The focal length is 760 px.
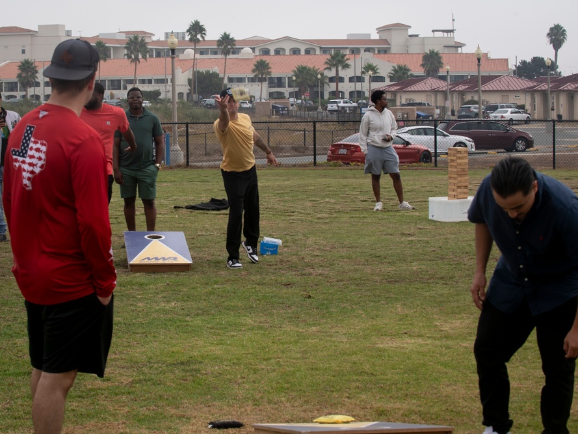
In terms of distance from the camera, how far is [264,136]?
166ft

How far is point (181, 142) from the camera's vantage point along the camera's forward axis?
40049 mm

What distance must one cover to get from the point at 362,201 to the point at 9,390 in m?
11.1

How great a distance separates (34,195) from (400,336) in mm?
3523

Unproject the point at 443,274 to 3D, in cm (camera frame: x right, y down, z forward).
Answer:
(171, 63, 841)

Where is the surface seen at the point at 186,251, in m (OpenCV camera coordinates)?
(-1.21, 0.41, 8.97)

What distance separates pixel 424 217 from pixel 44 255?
10.0 m

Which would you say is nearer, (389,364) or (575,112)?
(389,364)

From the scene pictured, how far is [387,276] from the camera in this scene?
329 inches

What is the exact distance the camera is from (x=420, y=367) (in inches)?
208

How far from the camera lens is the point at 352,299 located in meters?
7.33

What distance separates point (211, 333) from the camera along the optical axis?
20.3ft

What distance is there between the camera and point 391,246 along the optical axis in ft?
33.2

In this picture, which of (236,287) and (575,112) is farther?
(575,112)

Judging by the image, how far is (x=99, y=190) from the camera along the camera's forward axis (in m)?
3.37

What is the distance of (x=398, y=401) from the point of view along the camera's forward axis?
15.3 feet

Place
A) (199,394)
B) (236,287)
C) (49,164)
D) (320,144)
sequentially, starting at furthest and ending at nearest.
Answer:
(320,144) → (236,287) → (199,394) → (49,164)

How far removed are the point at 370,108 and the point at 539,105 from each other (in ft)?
235

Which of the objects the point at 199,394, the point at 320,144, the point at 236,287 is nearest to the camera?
the point at 199,394

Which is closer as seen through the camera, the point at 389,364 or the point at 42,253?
the point at 42,253

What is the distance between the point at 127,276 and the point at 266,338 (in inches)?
111

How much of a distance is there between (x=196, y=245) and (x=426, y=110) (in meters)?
66.9

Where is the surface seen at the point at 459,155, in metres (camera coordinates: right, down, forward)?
(2.75, -0.98, 12.24)
